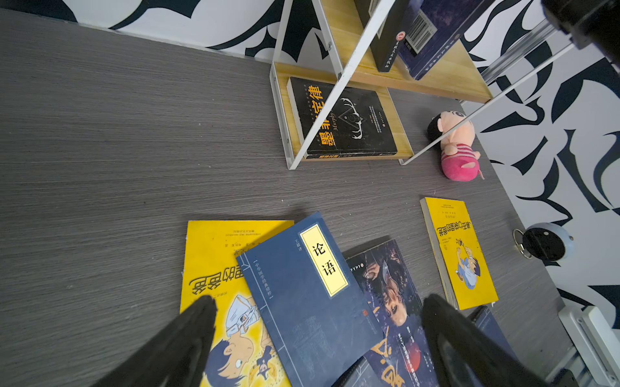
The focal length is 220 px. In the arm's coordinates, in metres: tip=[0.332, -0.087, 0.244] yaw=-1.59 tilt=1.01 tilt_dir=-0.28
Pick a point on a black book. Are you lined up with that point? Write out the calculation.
Black book: at (346, 120)
Spot straight below the gripper: (250, 309)
Offset right in the picture ≈ 0.131 m
Offset up in the picture ≈ 0.300 m
Picture right, in the arm's axes = (cos(yaw), sin(yaw)) = (cos(-1.59), sin(-1.59)) = (-0.019, -1.000)
Picture up, in the arm's axes = (-sin(yaw), cos(yaw)) = (1.000, -0.019)
Move = offset right × picture right + offset up × picture up = 0.131 × (-0.019, -1.000) + 0.300 × (1.000, -0.019) = (0.298, -0.137) m
Goal = tip + move = (0.332, -0.087) + (0.298, -0.137) = (0.630, -0.224) m
Distance to move = √(0.298² + (-0.137)²) = 0.328 m
Lined up (within 0.02 m)? 0.328 ≥ 0.02, so no
